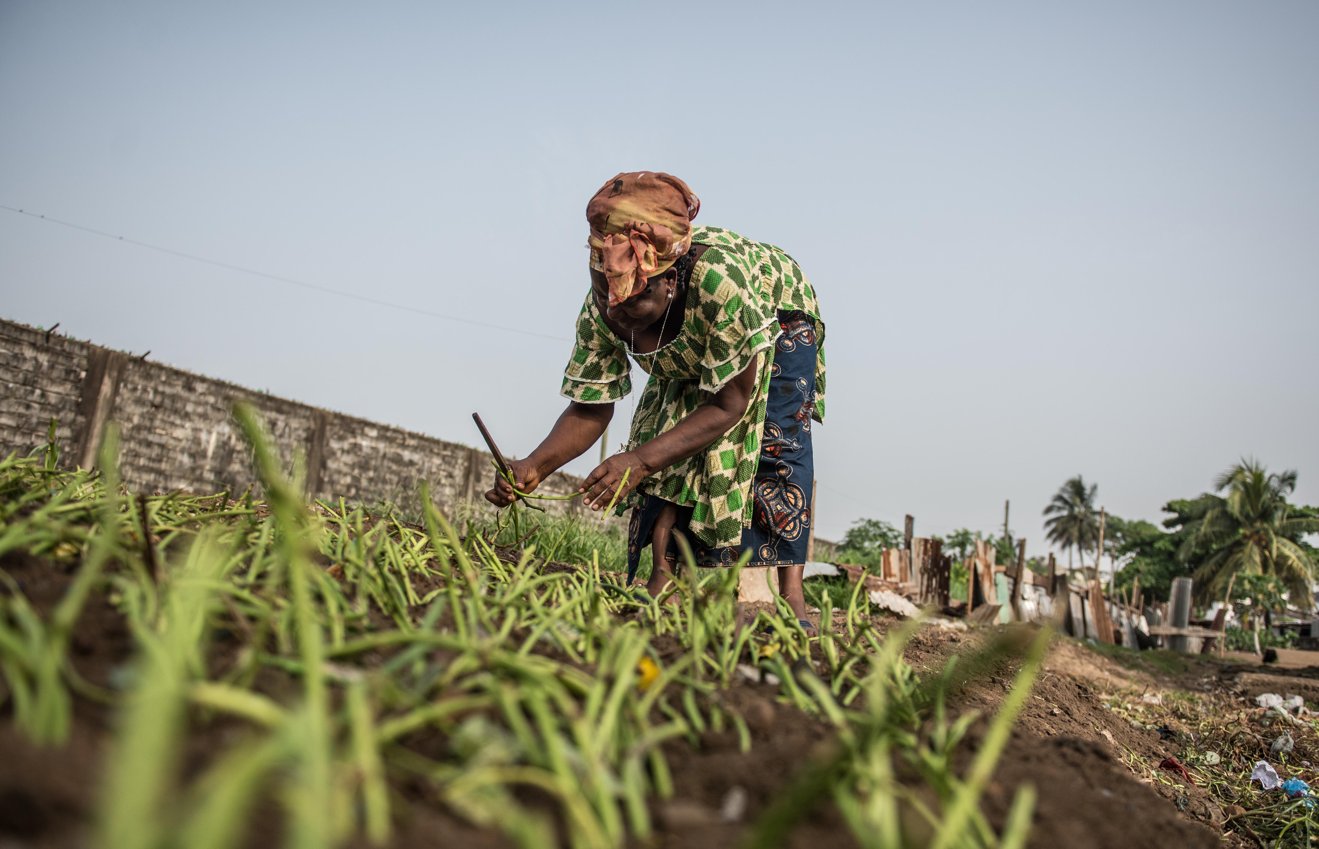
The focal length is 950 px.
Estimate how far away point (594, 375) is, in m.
2.150
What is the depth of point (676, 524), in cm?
214.8
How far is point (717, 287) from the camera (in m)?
1.921
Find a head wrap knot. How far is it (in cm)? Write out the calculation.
Pixel: (639, 228)
Endpoints: (609, 305), (668, 174)
Apparent size = √((668 - 609)² + (305 - 174)²) = 144 px
Actual size ≈ 27.7 cm
Depth = focal length · actual size / apparent size = 950 · 27.7 / 144 = 182.7 cm
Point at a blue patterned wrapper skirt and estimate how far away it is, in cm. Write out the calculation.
Pixel: (770, 473)
Endpoints: (715, 566), (813, 321)
Apparent size = √((813 - 715)² + (566 - 321)²) = 264 px
Actual size ≈ 59.5 cm
Depth = focal length · actual size / apparent size = 950 · 59.5 / 264 = 214.1 cm
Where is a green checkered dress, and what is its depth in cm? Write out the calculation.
Pixel: (701, 372)
Endpoints: (669, 498), (740, 238)
Apparent size = √((740 - 669)² + (498 - 238)²) = 270 px
Actual size ≈ 58.6 cm
Depth = focal length · actual size / apparent size = 950 · 58.6 / 270 = 206.2 cm
